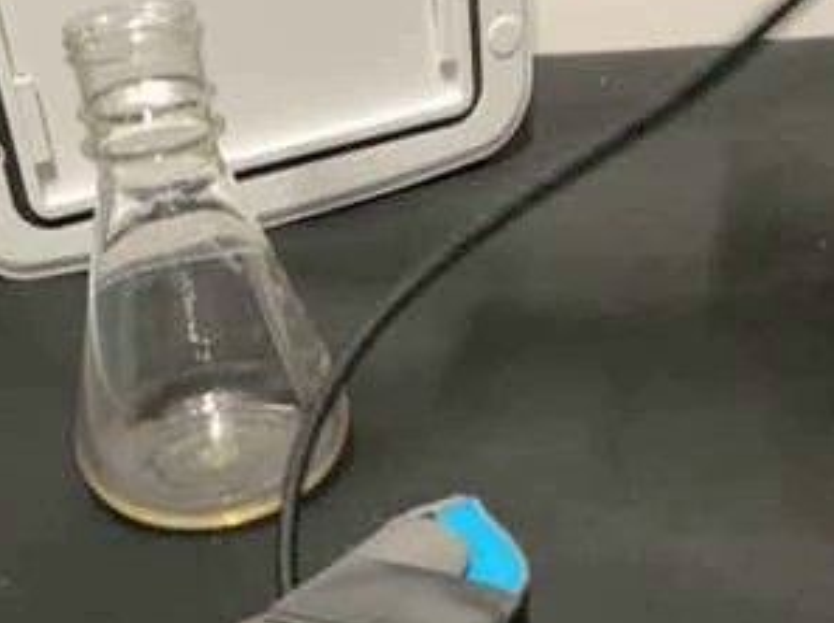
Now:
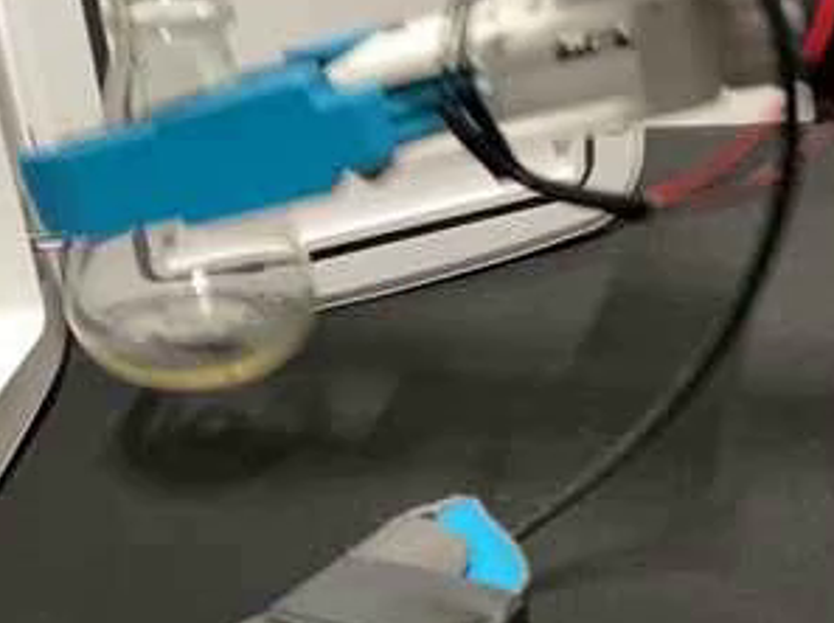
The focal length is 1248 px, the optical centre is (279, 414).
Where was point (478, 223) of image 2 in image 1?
[365, 149]
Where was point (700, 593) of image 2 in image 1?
[558, 499]
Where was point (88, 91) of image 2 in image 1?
out of view
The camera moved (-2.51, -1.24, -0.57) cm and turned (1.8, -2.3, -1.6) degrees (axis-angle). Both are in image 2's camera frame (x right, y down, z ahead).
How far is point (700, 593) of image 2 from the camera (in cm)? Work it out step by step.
Same point in image 1: (558, 499)
Lens distortion: small
Without the rotation = (558, 499) rotated by (-1.8, 2.3, 1.6) degrees = (609, 548)
Shift in x = 609 - 700 = -91 px
Pixels from centre = 609 - 279 = 330 px
Depth = (focal length · move right - pixels from centre · move ahead) / shift = (1248 · (-2.51) - 330 · (-0.57)) / (-91) = (-3132.48 - (-188.1)) / (-91) = -2944.38 / (-91) = 32.4 cm
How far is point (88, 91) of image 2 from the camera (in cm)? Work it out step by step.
Same point in image 1: out of view, so can't triangulate
Estimated depth ≈ 46.8 cm
